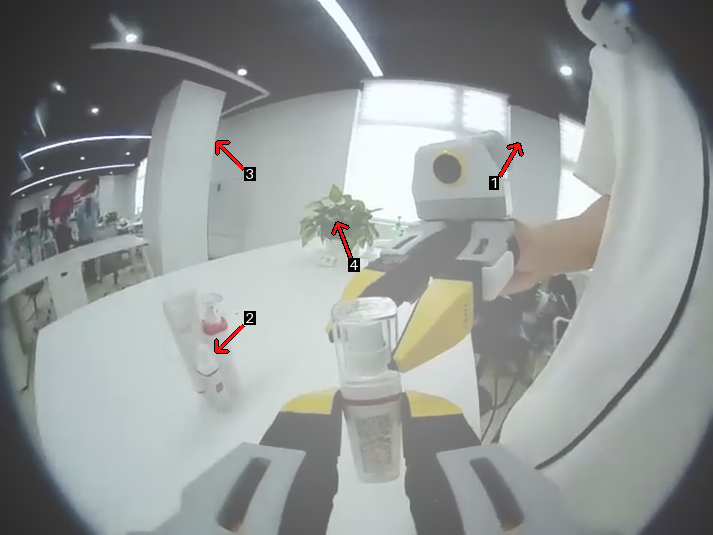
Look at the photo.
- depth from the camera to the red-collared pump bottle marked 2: 27.0 cm
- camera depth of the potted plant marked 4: 103.3 cm
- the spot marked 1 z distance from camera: 184.3 cm
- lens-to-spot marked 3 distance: 263.0 cm
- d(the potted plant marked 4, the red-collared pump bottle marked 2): 84.7 cm
